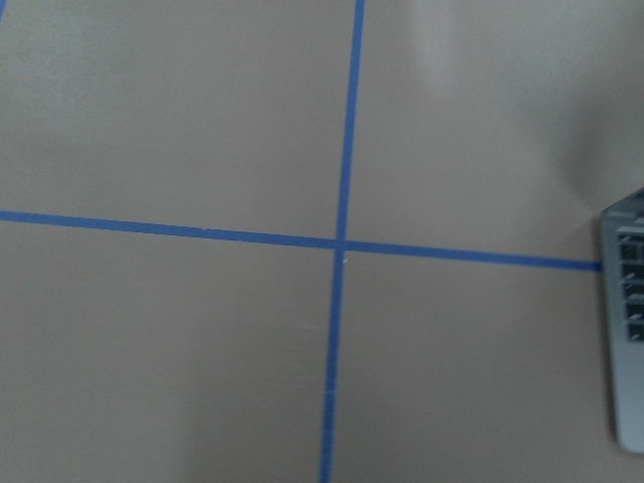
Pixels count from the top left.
If I'm looking through this camera, how far away is the surface at (15,151)?
Options: 10.2 inches | 3.0 inches | 18.7 inches | 5.5 inches
Answer:
18.7 inches
How far is the surface at (641,86) from me, looking through this camera?
Options: 17.4 inches | 34.7 inches | 8.7 inches
Answer:
17.4 inches
Is the surface at (480,284) farther from the camera than the surface at (138,28), or is it the other way around?
Options: the surface at (138,28) | the surface at (480,284)
Answer:
the surface at (138,28)
How far do you reckon the surface at (480,284) is from the surface at (138,28)?
Options: 8.9 inches | 17.1 inches | 63.1 inches | 32.8 inches
Answer:
17.1 inches
